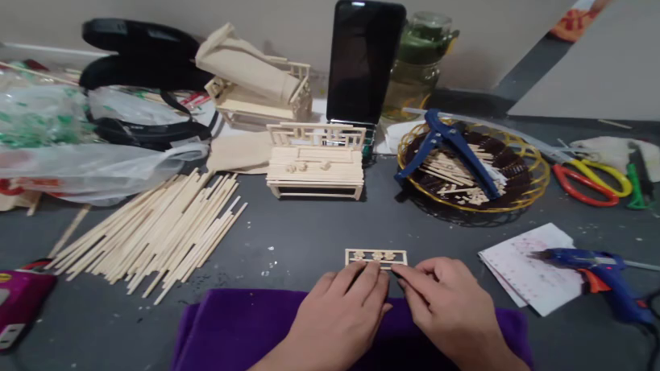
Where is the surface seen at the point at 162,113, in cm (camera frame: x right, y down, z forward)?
(-26.5, -14.8, 44.6)

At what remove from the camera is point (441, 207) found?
1.172 feet

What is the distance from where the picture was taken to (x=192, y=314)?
0.253 metres

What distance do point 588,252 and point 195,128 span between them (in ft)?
1.874

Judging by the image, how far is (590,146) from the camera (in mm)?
418

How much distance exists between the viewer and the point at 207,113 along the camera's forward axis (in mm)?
480

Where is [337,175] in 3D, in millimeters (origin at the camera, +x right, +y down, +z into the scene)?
(11, -15, 336)

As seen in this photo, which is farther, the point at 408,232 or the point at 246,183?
the point at 246,183

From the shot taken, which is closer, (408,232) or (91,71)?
(408,232)

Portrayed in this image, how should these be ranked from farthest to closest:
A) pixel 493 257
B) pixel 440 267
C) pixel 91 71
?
pixel 91 71 → pixel 493 257 → pixel 440 267

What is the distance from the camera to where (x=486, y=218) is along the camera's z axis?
34.9 centimetres

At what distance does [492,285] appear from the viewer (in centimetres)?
28.5

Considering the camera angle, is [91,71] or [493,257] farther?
[91,71]

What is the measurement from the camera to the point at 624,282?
264mm

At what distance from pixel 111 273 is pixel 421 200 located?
411 mm

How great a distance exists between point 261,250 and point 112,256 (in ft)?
0.579

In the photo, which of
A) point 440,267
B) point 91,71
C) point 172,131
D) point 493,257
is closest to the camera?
point 440,267

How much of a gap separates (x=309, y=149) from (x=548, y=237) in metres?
0.367

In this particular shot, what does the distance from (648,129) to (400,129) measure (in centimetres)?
52.4

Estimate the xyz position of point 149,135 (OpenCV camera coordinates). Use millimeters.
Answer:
(-238, -84, 368)

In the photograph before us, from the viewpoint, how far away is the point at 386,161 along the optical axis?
0.415m

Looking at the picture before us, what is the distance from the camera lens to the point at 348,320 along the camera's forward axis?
0.694ft

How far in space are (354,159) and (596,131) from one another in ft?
1.714
